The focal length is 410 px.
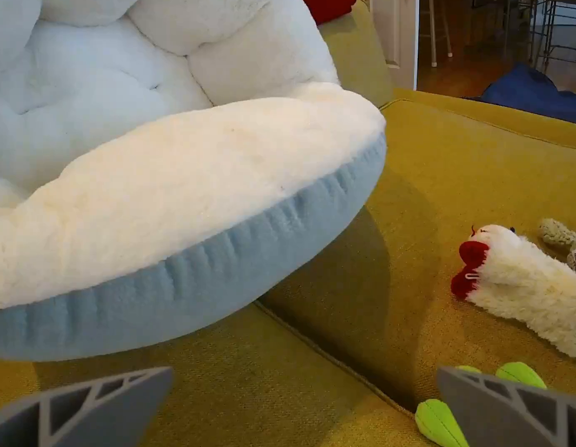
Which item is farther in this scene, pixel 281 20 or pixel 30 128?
pixel 281 20

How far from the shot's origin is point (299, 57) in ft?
1.650

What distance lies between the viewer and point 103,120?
17.53 inches

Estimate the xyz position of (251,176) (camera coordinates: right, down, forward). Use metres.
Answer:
(-0.024, -0.031, 0.270)

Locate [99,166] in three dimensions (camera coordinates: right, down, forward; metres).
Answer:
(-0.117, -0.036, 0.252)

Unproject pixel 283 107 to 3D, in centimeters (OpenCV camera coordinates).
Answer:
(-0.3, -9.8, 34.8)

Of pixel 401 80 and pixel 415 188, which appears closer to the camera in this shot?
pixel 415 188

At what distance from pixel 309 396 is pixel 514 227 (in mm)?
310

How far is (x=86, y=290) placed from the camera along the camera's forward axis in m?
0.203

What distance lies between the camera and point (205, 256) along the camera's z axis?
0.236 m

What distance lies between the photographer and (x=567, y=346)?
30.6 cm

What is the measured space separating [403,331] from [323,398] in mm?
104

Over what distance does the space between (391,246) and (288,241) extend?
8.23 inches

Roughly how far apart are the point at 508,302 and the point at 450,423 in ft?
0.399

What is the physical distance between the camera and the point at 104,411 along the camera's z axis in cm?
8.1

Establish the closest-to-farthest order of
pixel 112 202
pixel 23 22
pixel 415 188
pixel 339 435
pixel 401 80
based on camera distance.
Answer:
1. pixel 112 202
2. pixel 339 435
3. pixel 23 22
4. pixel 415 188
5. pixel 401 80

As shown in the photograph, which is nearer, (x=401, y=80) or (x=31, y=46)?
(x=31, y=46)

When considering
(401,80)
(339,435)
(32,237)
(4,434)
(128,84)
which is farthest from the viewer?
(401,80)

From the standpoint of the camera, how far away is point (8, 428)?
68 millimetres

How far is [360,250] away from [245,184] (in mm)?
227

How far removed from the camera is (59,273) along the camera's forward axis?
0.655 feet

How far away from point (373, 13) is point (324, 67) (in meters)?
2.348

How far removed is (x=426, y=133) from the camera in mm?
688
